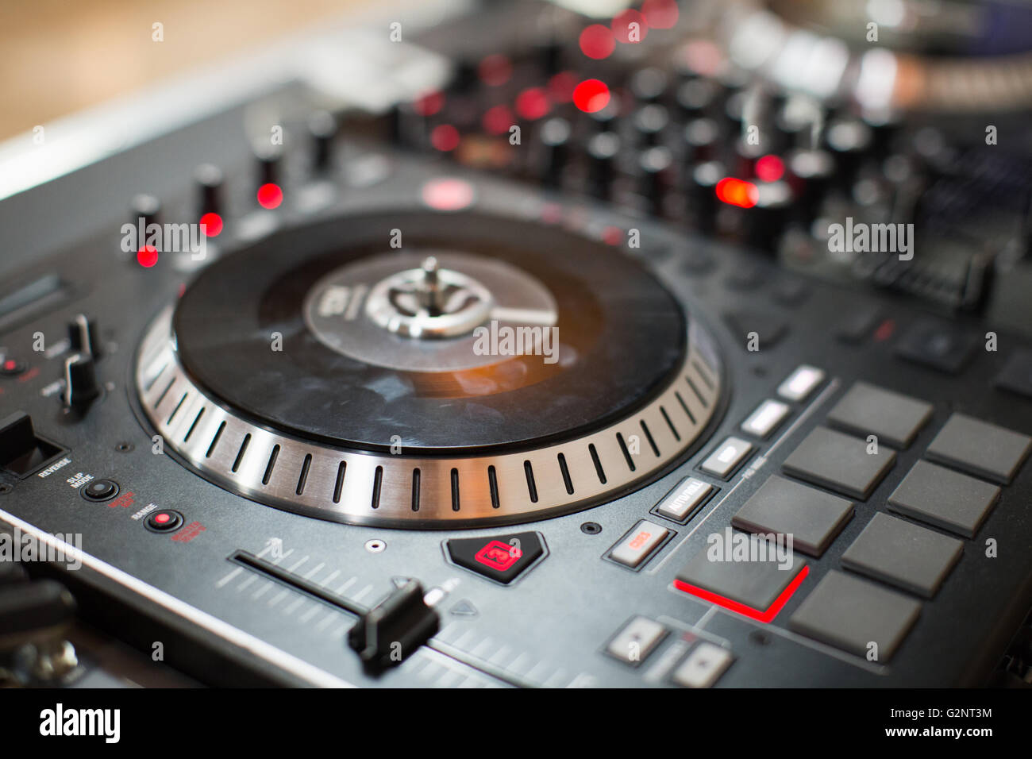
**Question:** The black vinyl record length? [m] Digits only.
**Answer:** 0.178

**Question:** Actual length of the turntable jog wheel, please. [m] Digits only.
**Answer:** 0.203

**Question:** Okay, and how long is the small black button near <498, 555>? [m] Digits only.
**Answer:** 0.030

